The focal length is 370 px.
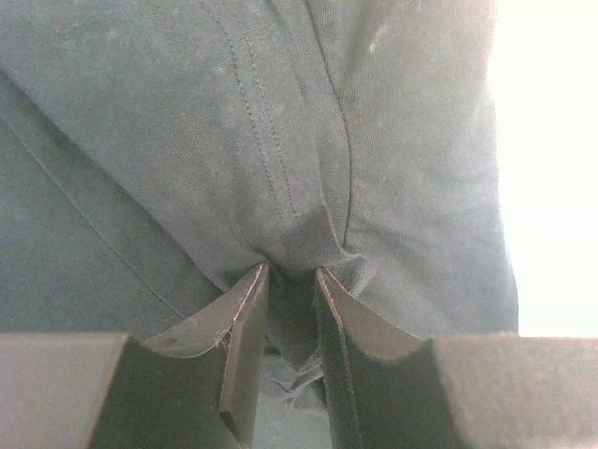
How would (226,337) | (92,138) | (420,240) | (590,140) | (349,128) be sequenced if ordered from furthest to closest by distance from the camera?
(590,140) > (420,240) > (349,128) > (92,138) > (226,337)

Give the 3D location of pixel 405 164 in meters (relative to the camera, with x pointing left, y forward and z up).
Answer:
(-0.049, 0.159, 0.028)

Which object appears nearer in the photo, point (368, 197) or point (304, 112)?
point (304, 112)

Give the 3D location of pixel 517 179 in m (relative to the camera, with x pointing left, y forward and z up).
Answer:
(-0.125, 0.202, 0.027)

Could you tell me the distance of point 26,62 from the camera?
0.340 feet

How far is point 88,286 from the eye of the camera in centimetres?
13.3

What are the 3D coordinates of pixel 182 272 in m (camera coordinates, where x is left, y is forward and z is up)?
(0.042, 0.142, -0.017)

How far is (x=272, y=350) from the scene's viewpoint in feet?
0.548

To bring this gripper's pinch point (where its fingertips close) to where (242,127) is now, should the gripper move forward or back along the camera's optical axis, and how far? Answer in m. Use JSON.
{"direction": "back", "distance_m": 0.023}

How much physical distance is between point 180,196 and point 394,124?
9.1cm

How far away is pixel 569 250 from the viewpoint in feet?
0.758

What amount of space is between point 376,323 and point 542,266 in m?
0.193

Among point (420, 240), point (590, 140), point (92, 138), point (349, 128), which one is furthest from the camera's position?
point (590, 140)

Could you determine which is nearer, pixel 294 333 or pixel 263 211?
pixel 263 211

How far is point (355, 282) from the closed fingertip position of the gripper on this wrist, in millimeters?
35

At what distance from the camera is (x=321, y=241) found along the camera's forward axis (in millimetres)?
150

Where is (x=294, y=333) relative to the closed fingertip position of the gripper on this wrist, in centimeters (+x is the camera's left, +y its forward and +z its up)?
(-0.3, 1.1, -2.8)

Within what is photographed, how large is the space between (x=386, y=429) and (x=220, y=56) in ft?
0.375

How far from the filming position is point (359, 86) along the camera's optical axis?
0.467 feet

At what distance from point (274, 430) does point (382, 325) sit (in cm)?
13.4

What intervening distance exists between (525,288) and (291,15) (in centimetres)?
20.8

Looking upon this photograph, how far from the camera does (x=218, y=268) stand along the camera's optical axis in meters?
0.141

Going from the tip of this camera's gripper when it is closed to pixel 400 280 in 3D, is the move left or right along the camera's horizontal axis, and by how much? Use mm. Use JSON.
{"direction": "right", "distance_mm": 54}

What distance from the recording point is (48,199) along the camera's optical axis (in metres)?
0.123

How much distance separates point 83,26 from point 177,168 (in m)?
0.049

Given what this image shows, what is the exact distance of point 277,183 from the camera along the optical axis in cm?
13.5

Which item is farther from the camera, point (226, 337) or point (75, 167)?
point (75, 167)
